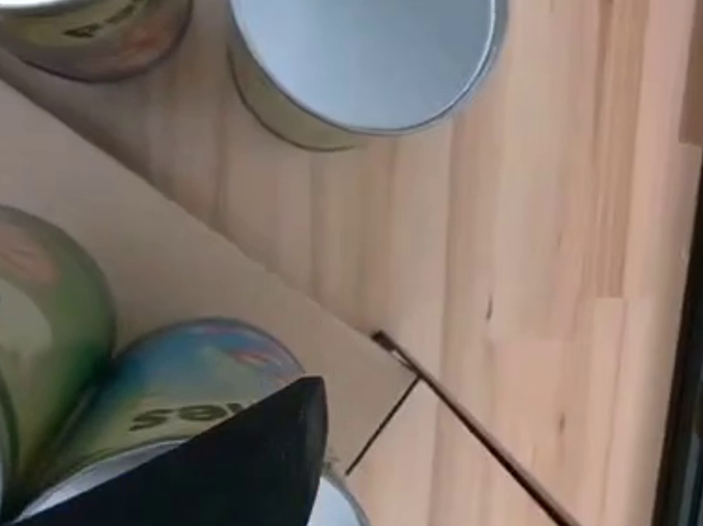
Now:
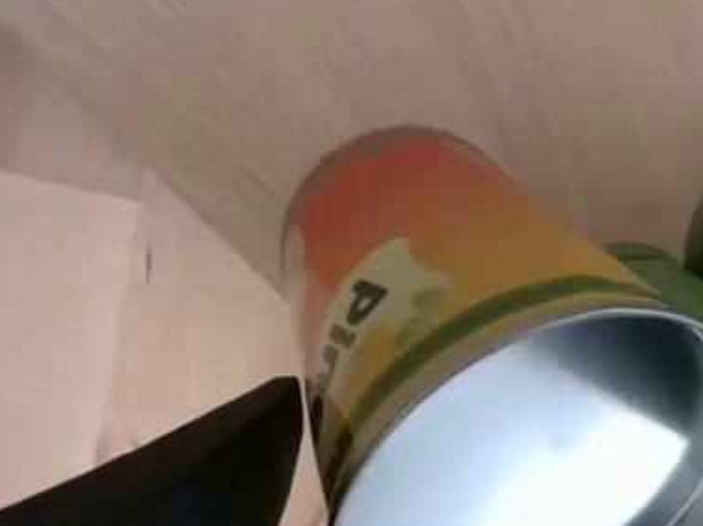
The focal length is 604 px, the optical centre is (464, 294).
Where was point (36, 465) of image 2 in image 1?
out of view
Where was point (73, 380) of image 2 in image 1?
out of view
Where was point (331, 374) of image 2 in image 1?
moved
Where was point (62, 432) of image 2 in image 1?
out of view
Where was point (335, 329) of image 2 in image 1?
moved
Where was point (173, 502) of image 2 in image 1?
on the gripper
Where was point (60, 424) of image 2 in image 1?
out of view
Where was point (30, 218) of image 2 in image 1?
out of view
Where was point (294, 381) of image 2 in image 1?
on the gripper
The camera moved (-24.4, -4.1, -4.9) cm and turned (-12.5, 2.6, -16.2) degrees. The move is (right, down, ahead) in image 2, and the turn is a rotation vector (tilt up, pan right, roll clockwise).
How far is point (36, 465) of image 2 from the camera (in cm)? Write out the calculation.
In image 1: out of view, so can't triangulate
Estimated depth: about 21.1 cm
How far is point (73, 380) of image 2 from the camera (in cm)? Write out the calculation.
In image 1: out of view, so can't triangulate
Estimated depth: about 20.2 cm
